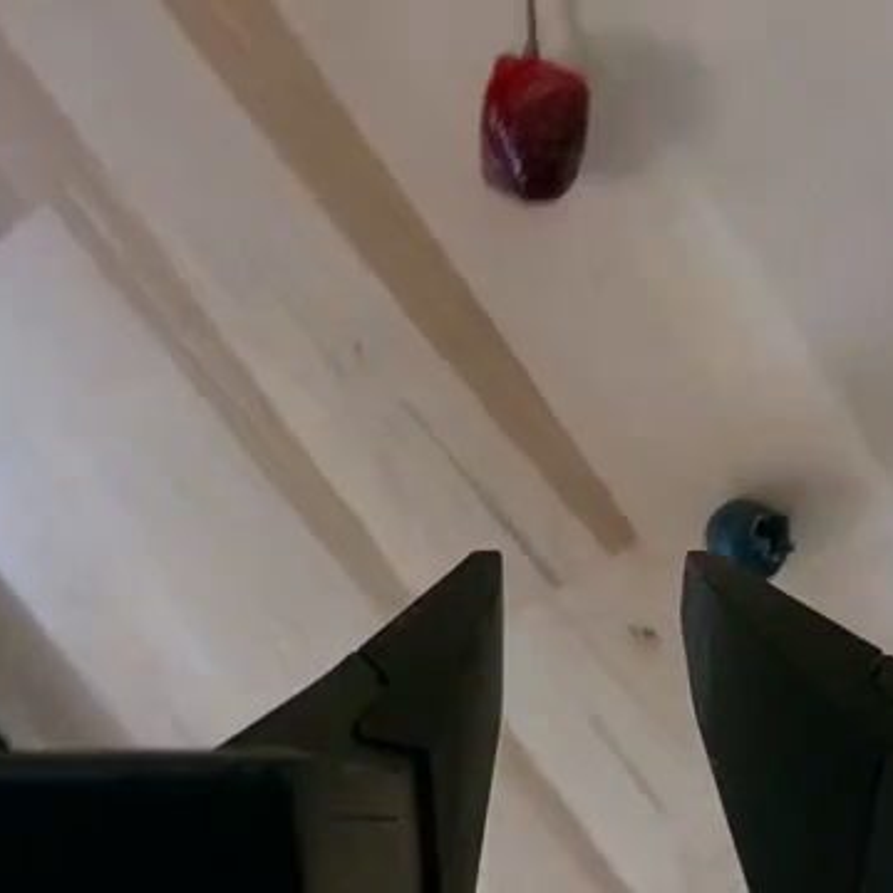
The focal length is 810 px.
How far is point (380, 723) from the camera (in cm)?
6.1
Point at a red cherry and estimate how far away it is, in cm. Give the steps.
Pixel: (534, 125)
Edge pixels: (483, 94), (589, 108)
Size in the image = √((589 - 483)² + (108 - 94)²) = 107 px
Physical size ≈ 1.7 cm
Distance = focal length · physical size / size in the image = 810 · 1.7 / 107 = 12.9 cm
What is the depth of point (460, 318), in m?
0.147
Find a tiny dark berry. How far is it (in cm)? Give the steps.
Pixel: (745, 532)
Edge pixels: (710, 517), (789, 552)
Size in the image = √((789 - 710)² + (552 - 517)²) = 86 px
Physical size ≈ 1.5 cm
Distance = focal length · physical size / size in the image = 810 · 1.5 / 86 = 14.1 cm
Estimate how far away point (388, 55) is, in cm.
14.0
